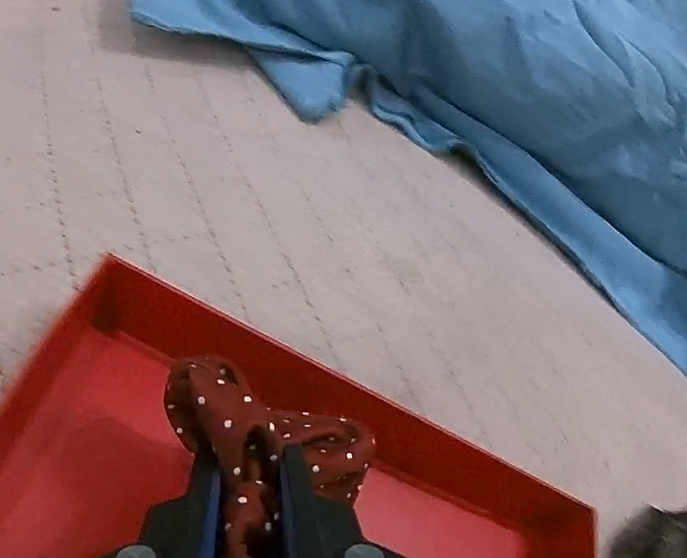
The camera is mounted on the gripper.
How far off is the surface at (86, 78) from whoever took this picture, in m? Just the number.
0.259
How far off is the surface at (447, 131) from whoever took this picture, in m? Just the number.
0.425
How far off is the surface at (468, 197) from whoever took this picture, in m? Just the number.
0.393
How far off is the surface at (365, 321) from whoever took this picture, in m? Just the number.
0.243
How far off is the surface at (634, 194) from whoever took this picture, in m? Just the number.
0.424
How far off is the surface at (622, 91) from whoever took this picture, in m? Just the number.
0.379
